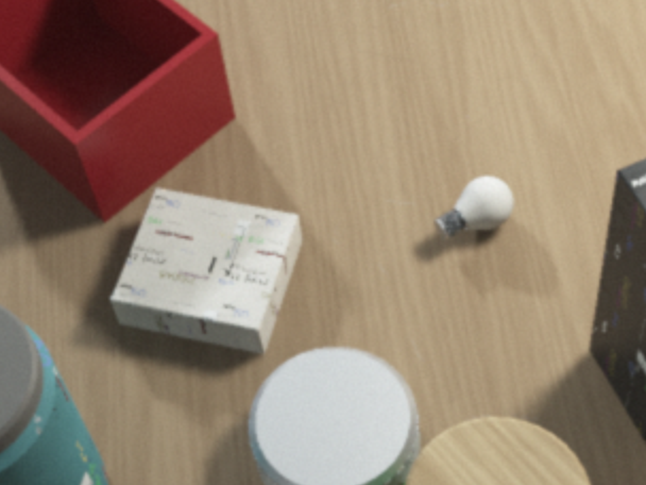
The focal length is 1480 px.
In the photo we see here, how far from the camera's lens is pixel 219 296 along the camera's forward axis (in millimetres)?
786

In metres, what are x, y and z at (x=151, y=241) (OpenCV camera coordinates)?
(-0.093, 0.000, 0.808)

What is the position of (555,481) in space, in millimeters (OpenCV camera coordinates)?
(97, 100, 614)

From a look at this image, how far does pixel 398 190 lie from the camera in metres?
0.847

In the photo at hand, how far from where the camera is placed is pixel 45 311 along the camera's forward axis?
2.695 feet

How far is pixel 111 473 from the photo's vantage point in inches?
30.14

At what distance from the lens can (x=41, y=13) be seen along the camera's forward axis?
891mm

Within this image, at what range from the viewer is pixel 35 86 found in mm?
905

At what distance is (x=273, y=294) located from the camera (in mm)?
789

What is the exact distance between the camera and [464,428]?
63.1 centimetres

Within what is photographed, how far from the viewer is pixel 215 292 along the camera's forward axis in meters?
0.788
